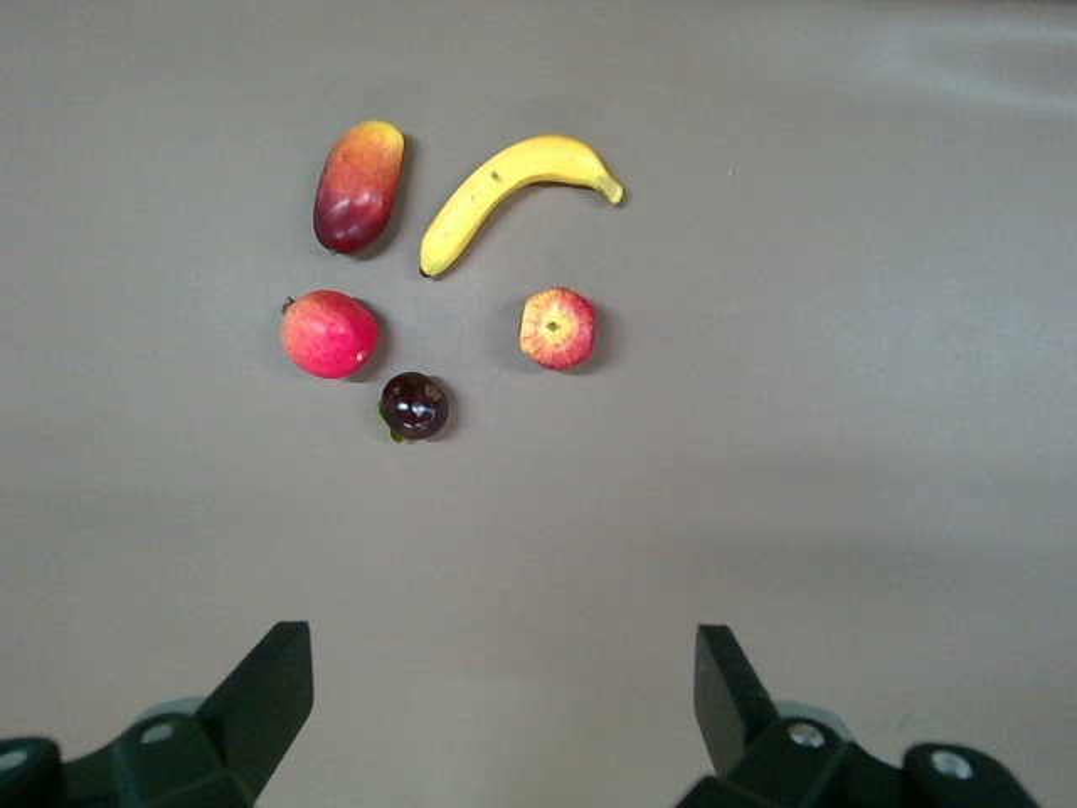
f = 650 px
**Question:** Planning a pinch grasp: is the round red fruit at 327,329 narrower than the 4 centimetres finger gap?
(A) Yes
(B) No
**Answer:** B

